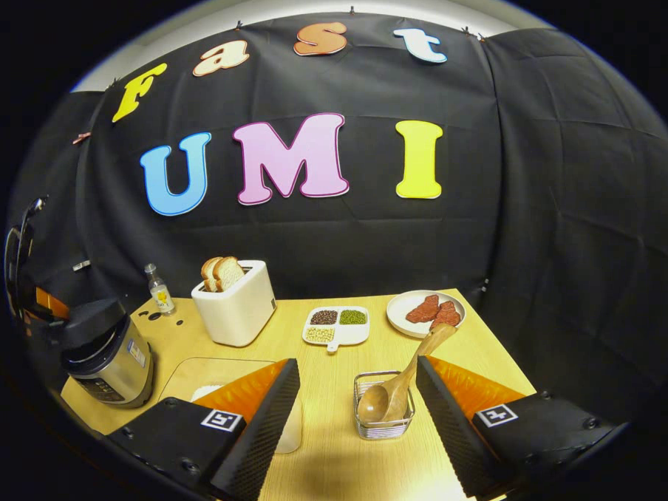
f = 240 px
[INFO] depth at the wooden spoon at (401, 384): 0.24 m
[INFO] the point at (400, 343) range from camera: 0.46 m
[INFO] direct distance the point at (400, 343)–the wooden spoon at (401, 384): 0.23 m
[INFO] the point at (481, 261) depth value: 0.86 m
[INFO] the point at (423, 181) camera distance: 0.74 m
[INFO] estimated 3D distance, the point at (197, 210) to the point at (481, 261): 1.12 m
